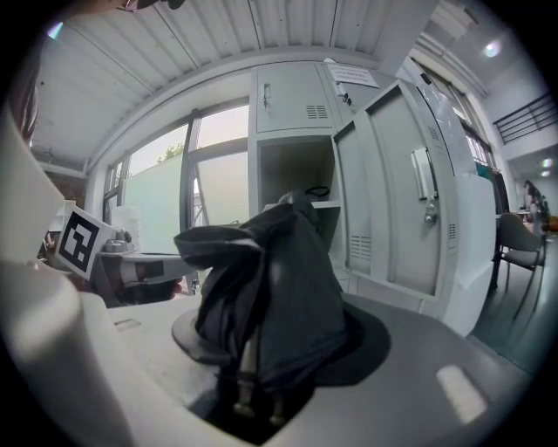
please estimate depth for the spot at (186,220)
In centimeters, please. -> 113.5 centimeters
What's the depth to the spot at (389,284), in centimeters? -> 21.2 centimeters
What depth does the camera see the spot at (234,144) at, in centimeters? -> 115.7 centimeters
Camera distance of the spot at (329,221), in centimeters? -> 56.1 centimeters
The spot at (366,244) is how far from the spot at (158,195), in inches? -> 78.4 inches
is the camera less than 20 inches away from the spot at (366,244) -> yes
